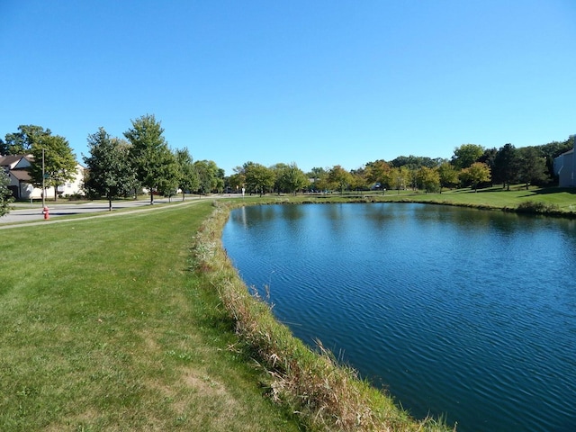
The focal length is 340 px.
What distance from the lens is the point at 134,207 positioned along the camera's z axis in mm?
46688

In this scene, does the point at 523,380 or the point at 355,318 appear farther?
the point at 355,318

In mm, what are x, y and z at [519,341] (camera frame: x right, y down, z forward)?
(8146, 4413, 11852)

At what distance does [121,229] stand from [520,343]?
23.3 meters

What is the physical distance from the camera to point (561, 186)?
74938 millimetres

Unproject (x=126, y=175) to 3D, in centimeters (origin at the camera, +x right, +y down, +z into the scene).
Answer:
(-1822, -452, 3803)

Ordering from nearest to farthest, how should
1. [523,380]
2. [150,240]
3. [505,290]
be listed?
[523,380] < [505,290] < [150,240]

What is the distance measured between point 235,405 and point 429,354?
7.05 metres

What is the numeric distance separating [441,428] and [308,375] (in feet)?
10.1

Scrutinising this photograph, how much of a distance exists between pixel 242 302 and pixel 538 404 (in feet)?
28.9

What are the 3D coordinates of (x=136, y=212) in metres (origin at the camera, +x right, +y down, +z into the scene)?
(-17.01, -0.35, 37.81)

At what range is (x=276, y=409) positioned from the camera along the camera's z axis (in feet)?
23.4

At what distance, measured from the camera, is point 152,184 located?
4797 centimetres

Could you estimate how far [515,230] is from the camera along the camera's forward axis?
1396 inches

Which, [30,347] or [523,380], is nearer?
[30,347]

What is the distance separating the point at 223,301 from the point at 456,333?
8.70 m

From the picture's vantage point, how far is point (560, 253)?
24.9m

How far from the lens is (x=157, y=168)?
1882 inches

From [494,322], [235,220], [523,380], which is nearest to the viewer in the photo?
[523,380]

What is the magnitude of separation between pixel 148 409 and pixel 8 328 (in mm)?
5190

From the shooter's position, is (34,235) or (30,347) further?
(34,235)

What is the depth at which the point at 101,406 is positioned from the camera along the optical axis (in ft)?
20.9

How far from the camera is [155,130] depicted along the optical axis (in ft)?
159
